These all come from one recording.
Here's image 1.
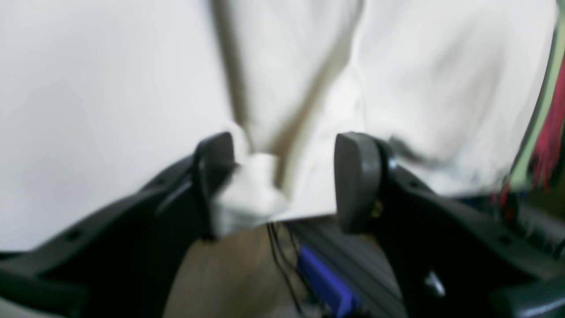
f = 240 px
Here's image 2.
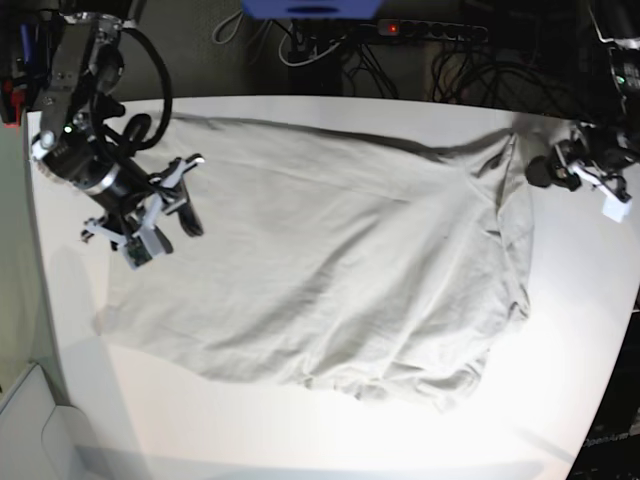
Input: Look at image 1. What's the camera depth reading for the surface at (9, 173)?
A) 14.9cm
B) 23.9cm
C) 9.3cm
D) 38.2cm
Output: C) 9.3cm
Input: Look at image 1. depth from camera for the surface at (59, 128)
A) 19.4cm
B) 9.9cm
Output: B) 9.9cm
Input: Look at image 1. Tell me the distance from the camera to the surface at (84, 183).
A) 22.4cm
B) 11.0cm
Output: B) 11.0cm
